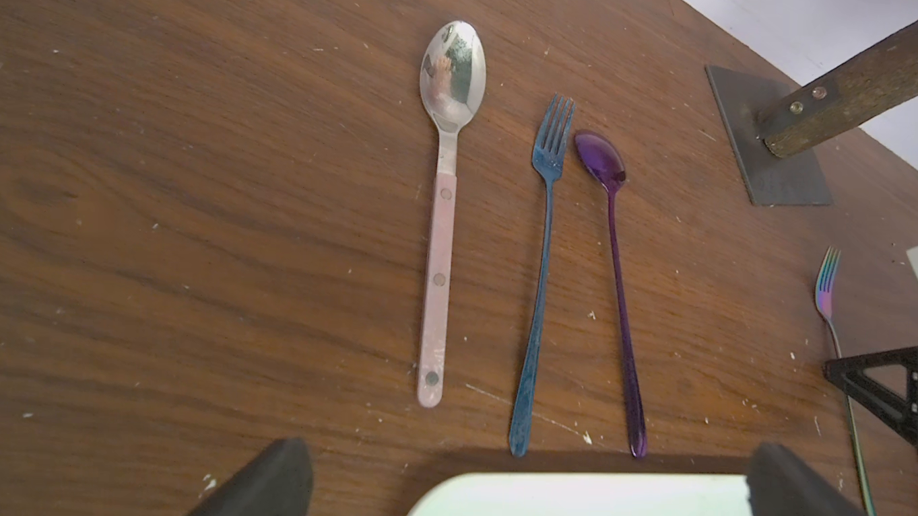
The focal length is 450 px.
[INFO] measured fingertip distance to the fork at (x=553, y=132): 264 millimetres
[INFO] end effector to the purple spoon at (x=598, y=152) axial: 260 millimetres
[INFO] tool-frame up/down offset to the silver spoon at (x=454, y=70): Up: 21 millimetres
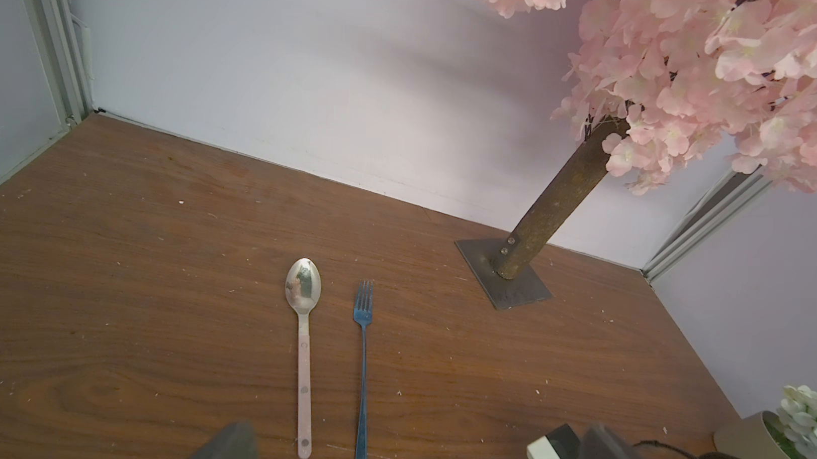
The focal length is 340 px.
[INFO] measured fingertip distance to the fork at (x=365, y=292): 383 millimetres
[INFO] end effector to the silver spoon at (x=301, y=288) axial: 281 millimetres
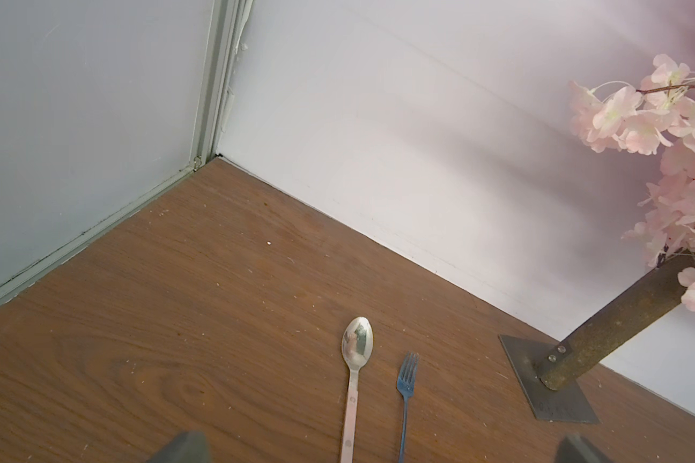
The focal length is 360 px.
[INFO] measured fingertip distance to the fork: 425 millimetres
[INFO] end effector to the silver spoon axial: 304 millimetres
